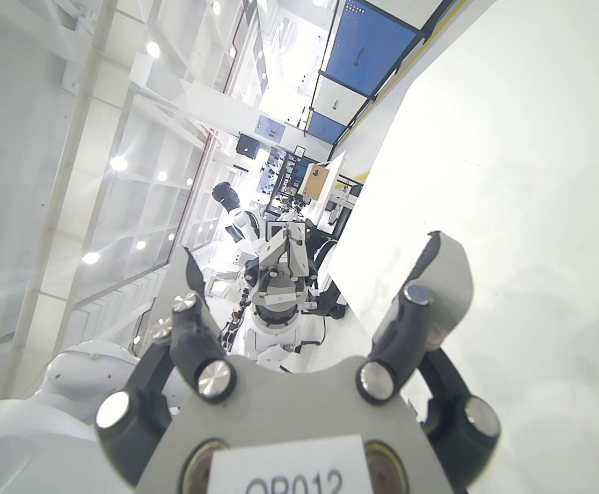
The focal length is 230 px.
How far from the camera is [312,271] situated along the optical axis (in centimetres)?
25.1

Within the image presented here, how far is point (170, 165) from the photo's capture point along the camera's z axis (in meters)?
4.461

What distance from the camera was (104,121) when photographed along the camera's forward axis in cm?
276.7

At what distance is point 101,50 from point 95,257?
3021 mm

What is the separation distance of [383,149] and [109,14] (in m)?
4.196

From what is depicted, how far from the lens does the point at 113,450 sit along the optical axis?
0.054 meters

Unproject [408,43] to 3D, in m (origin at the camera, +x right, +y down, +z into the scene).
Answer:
(1.200, -2.207, 2.388)

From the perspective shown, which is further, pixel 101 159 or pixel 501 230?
pixel 101 159

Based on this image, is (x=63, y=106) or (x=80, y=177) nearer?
(x=63, y=106)

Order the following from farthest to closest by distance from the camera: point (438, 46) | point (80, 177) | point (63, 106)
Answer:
point (80, 177) > point (63, 106) > point (438, 46)

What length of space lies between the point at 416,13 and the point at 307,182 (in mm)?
2062

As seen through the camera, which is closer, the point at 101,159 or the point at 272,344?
the point at 272,344

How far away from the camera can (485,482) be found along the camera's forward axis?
0.144 meters

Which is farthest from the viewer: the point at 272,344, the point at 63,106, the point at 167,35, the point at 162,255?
the point at 162,255

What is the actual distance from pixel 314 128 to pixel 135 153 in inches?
137.91

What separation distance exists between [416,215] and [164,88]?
431.8 cm

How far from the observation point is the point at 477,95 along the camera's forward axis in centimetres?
30.7

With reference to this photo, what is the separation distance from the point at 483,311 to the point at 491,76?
1.063ft

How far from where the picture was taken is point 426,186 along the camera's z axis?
34.2 centimetres

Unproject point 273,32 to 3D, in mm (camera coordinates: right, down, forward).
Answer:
(-670, -4668, 4749)

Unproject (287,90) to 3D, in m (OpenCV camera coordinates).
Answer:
(-0.373, -3.659, 5.209)

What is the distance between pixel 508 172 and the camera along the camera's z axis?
0.711ft

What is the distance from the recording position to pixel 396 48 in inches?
98.76
